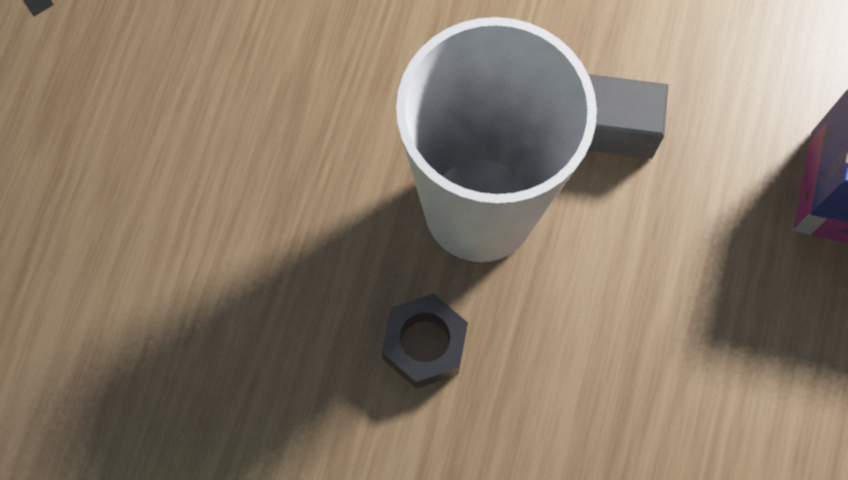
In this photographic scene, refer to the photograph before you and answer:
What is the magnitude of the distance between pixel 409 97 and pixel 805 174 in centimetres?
19.7

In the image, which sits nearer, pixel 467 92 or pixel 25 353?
pixel 467 92

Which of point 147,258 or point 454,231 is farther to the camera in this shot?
point 147,258

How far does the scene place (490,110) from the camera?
48.1cm

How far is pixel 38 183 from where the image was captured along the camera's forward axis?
52.2cm

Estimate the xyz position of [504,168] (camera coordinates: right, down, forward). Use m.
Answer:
(0.035, -0.031, 0.521)

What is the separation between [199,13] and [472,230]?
0.18m

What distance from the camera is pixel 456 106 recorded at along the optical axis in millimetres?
472

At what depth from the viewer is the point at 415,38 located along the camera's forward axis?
54.3 cm

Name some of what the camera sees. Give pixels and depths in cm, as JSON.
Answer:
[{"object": "nut", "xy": [415, 315], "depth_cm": 49.1}]

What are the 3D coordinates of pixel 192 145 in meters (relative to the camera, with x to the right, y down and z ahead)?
(-0.101, -0.041, 0.527)

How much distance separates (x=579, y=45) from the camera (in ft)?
1.78

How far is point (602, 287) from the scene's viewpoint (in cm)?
51.0

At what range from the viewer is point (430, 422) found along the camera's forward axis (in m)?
0.49

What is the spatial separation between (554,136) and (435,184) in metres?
0.07

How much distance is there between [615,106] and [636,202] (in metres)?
0.04

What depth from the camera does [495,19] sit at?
1.390 ft

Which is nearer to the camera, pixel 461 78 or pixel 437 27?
pixel 461 78
